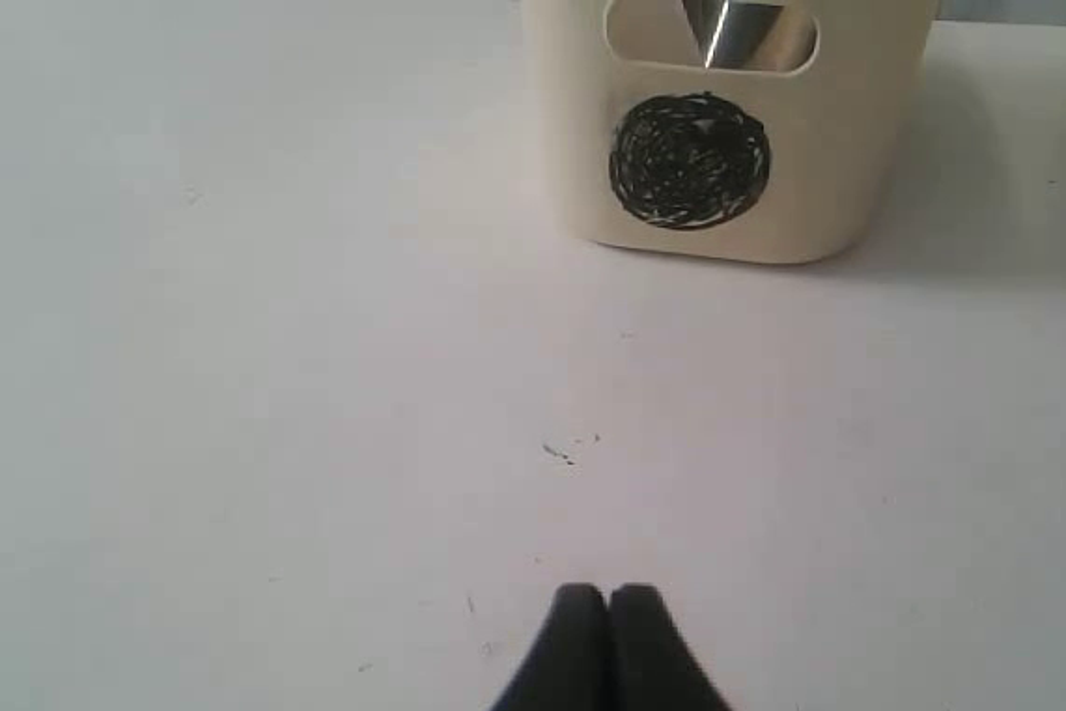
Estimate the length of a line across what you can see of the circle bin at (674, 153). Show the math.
True size ≈ 14.9 cm
Edges: (544, 131), (898, 131)
Size in the image = 898 − 544 = 354 px
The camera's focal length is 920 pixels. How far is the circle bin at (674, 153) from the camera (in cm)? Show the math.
Depth = focal length × true size / size in the image = 920 × 14.9 / 354 = 38.7 cm
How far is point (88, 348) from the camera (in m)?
0.375
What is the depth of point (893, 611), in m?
0.284
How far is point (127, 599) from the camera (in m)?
0.283
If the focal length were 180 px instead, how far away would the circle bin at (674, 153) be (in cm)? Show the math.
Depth = focal length × true size / size in the image = 180 × 14.9 / 354 = 7.6 cm
